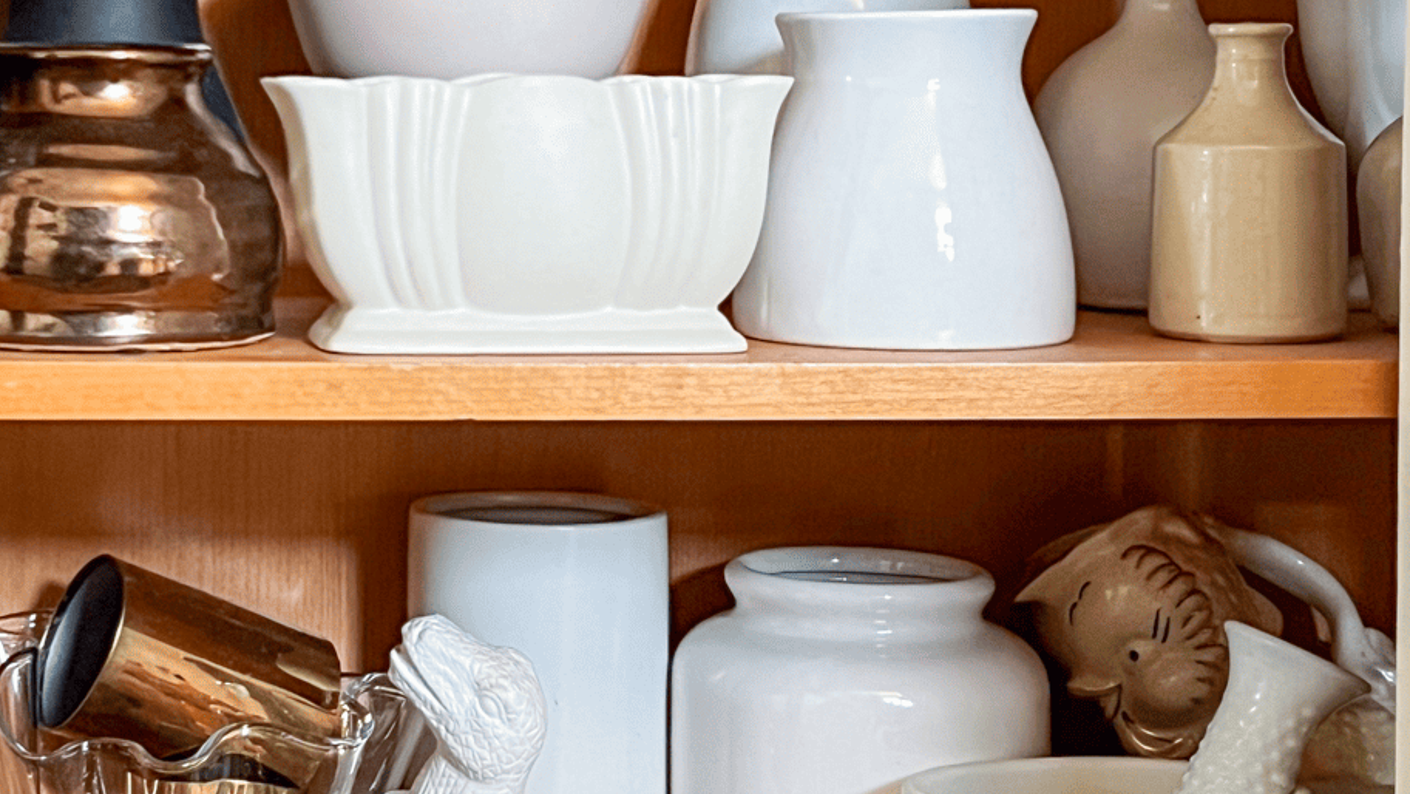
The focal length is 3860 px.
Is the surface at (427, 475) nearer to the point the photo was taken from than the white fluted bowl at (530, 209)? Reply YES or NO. NO
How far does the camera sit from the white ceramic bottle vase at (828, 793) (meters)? Its depth is about 1.41 m.
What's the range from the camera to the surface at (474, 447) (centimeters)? 152 cm.
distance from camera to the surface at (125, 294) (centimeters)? Its depth is about 130 cm.
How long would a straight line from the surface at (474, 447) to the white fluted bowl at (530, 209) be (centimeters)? That's roughly 24 cm.
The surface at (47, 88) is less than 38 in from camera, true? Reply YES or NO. NO
